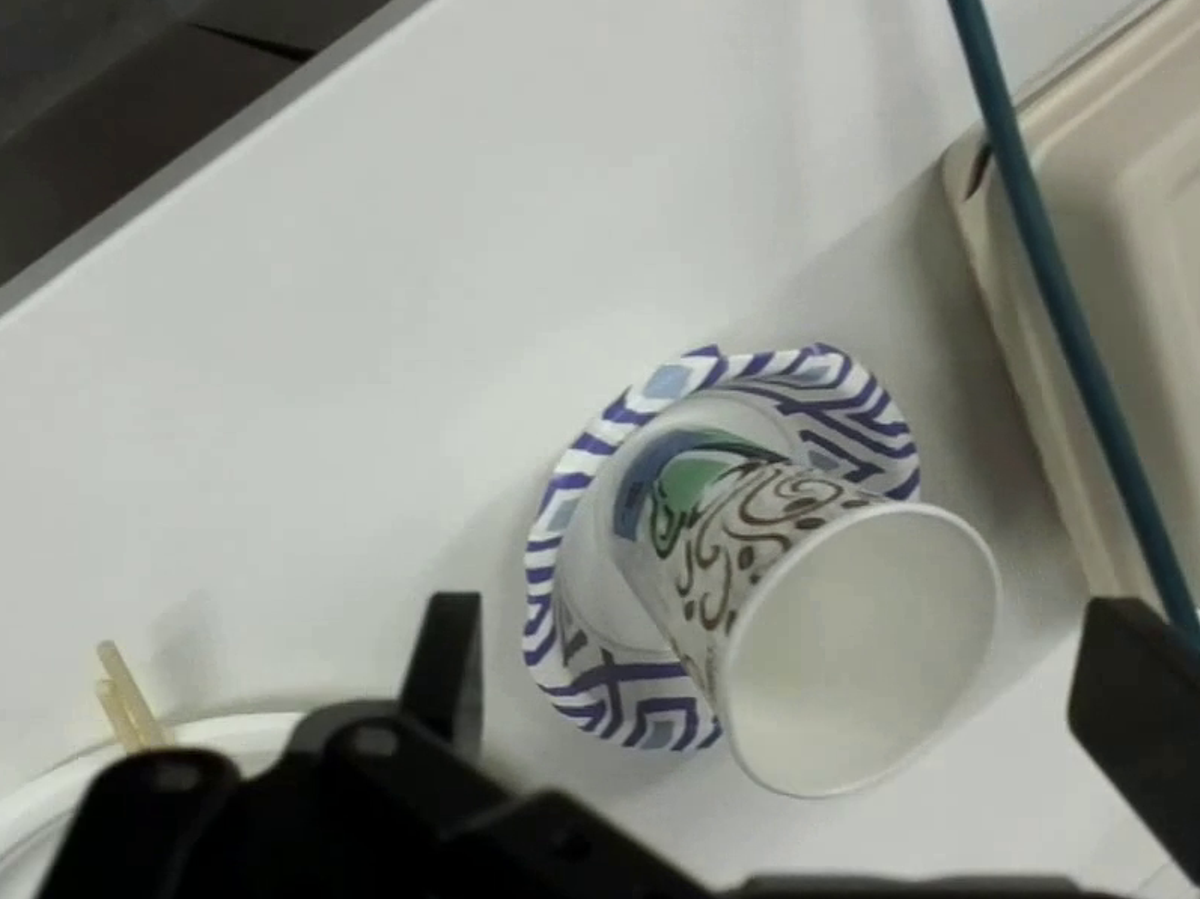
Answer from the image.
Do you think the cup is narrow enough for the gripper fingers if they open to 6 cm? Answer yes or no.
no
Toward which side of the image, left or right, must the cup move to be horizontally centred?
left
